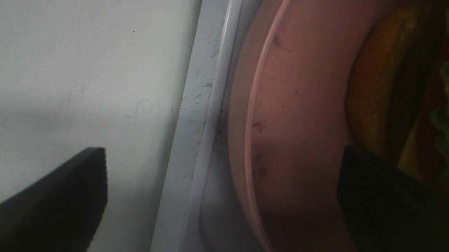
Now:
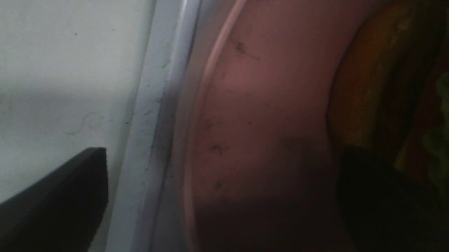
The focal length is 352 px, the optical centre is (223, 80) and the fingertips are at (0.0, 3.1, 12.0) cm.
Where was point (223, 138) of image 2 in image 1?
[262, 117]
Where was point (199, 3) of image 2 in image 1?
[241, 3]
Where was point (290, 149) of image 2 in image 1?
[317, 131]
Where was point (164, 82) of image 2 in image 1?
[213, 70]
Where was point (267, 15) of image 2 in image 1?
[299, 15]
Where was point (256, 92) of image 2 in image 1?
[290, 79]
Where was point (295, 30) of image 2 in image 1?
[322, 27]
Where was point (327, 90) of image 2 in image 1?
[348, 80]
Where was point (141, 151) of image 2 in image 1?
[193, 128]
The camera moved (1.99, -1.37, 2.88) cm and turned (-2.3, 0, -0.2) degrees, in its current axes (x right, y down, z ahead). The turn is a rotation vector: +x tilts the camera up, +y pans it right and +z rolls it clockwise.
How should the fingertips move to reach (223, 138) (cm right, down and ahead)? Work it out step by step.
In image 1: (262, 117)
Lens distortion: small
With the camera's turn undone = (262, 117) rotated by (2.3, 0, 0.2) degrees = (262, 103)
Shift in x = 262 − 223 = 39 px
Pixels from centre = 262 − 223 = 39 px
Depth = (focal length × move right − pixels from centre × move ahead) / shift = (352 × 1.99 − 39 × 2.88) / 39 = (700.48 − 112.32) / 39 = 588.16 / 39 = 15.1 cm
Right of the camera = (x − centre x) × depth / focal length = (223 − 223) × 15.1 / 352 = 0.0 cm
Down from the camera = (y − centre y) × depth / focal length = (138 − 80) × 15.1 / 352 = 2.5 cm
Offset = (right, down, depth) − fingertips = (0.0, 2.5, 15.1) − (0.0, 3.1, 12.0) = (0.0, -0.6, 3.1) cm
Would the fingertips close on that exact spot? no
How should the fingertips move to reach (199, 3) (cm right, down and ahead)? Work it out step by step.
In image 1: (241, 3)
Lens distortion: small
With the camera's turn undone = (241, 3) rotated by (2.3, 0, 0.2) degrees = (241, -12)
Shift in x = 241 − 199 = 42 px
Pixels from centre = 241 − 223 = 18 px
Depth = (focal length × move right − pixels from centre × move ahead) / shift = (352 × 1.99 − 18 × 2.88) / 42 = (700.48 − 51.84) / 42 = 648.64 / 42 = 15.4 cm
Right of the camera = (x − centre x) × depth / focal length = (199 − 223) × 15.4 / 352 = -1.1 cm
Down from the camera = (y − centre y) × depth / focal length = (3 − 80) × 15.4 / 352 = -3.4 cm
Offset = (right, down, depth) − fingertips = (-1.1, -3.4, 15.4) − (0.0, 3.1, 12.0) = (-1.1, -6.5, 3.4) cm
Would the fingertips close on that exact spot? no
